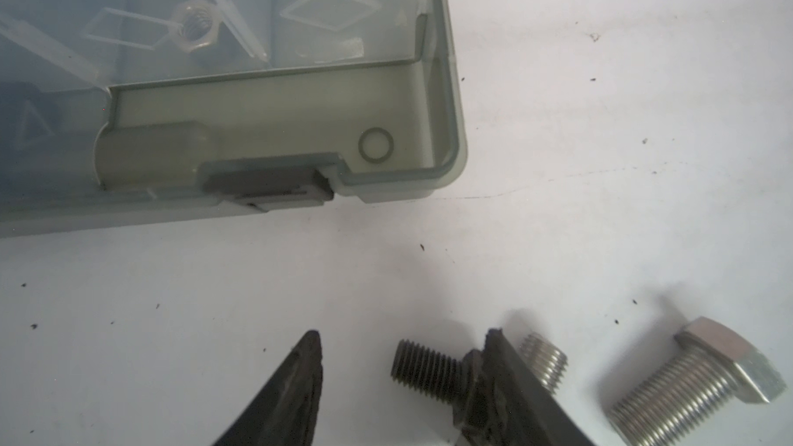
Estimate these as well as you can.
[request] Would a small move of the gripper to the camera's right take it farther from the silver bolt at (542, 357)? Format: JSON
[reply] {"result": "no"}
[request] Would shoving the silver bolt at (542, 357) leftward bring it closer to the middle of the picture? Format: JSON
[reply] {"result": "yes"}
